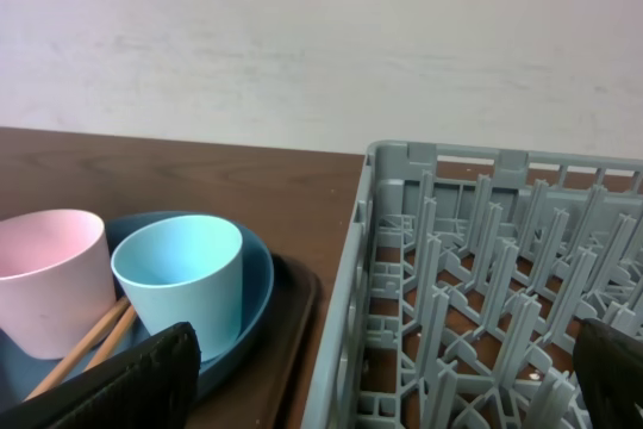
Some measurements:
Which side edge of the image, left or right, would the pink cup near (56, 280) reach first if pushed sideways along the shortest route out?
A: right
B: left
B
From the camera's view, the space between the pink cup near (56, 280) and the light blue cup near (175, 261) lies on which side of the light blue cup near (175, 261), right or left?
A: right
B: left
B
If the robot turned its wrist camera as little as possible so that the light blue cup near (175, 261) just slipped out of view, would it turn right or left?
A: left
B: right
B
